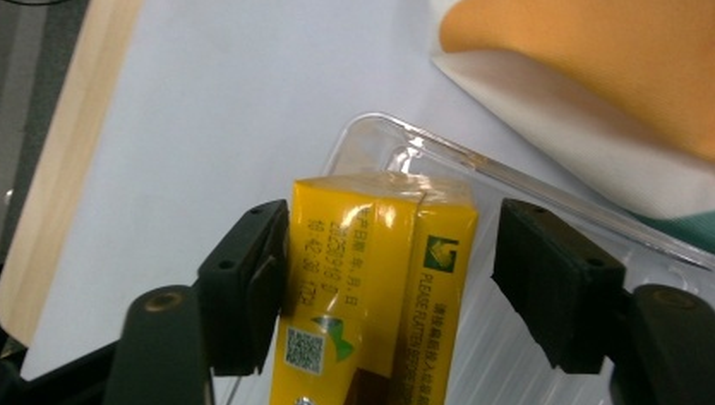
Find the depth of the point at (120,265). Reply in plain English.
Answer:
Along the camera's viewing axis, the point at (120,265) is 0.234 m out.
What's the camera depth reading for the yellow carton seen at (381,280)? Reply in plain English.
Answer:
The camera sees the yellow carton seen at (381,280) at a depth of 0.074 m.
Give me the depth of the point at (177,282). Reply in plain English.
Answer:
Looking through the camera, the point at (177,282) is about 0.226 m away.
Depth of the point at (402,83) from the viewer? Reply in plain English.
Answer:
The distance between the lens and the point at (402,83) is 0.189 m.
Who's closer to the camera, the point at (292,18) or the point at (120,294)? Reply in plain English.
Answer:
Checking the point at (292,18) against the point at (120,294), the one with less depth is the point at (292,18).
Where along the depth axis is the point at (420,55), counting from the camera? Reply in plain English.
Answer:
Judging by eye, the point at (420,55) is 0.186 m from the camera.
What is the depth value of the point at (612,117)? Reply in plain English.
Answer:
The z-distance from the camera to the point at (612,117) is 0.141 m.
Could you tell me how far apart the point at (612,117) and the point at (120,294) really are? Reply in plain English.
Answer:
Straight-line distance, the point at (612,117) to the point at (120,294): 0.281 m.
